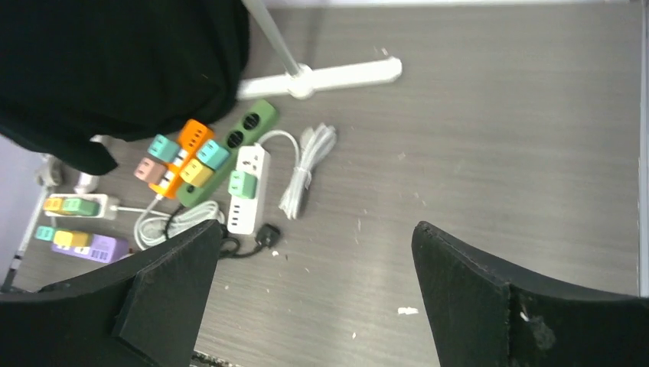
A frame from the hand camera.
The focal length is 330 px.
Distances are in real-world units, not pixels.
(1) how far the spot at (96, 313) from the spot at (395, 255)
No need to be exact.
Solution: 0.49 m
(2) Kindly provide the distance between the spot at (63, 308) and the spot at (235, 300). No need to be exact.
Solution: 0.55 m
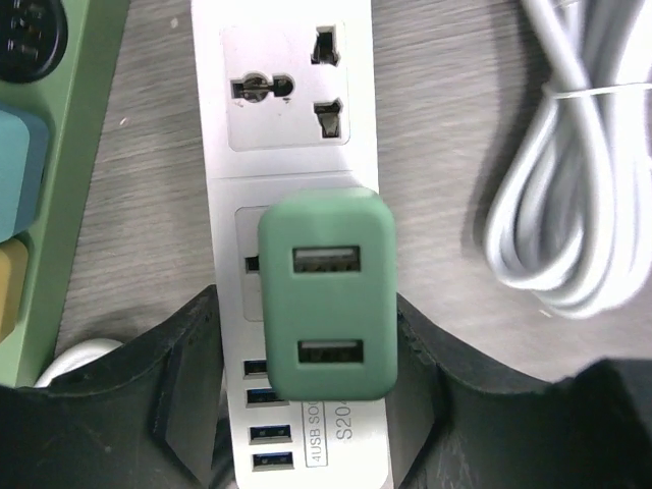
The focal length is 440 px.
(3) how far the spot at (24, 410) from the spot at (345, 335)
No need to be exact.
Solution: 0.06 m
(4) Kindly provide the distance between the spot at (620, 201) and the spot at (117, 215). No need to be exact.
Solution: 0.19 m
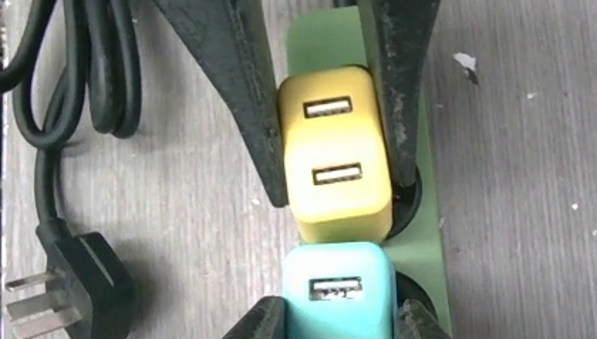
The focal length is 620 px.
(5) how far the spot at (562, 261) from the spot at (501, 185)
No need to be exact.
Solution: 0.04 m
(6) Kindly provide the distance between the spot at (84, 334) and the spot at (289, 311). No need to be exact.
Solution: 0.11 m
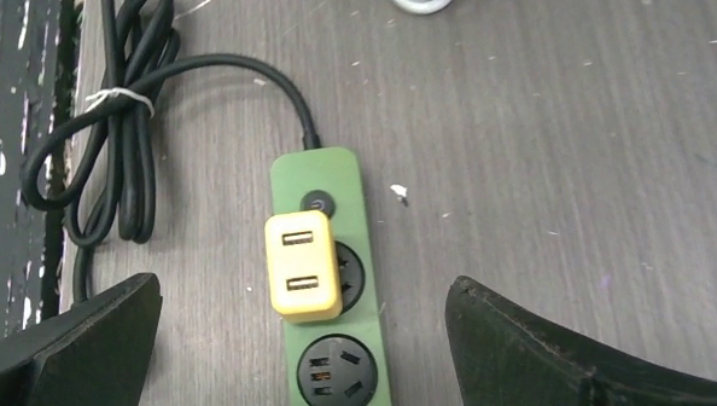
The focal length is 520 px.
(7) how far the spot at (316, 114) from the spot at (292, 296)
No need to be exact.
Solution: 0.14 m
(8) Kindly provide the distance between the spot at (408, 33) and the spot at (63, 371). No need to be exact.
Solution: 0.28 m
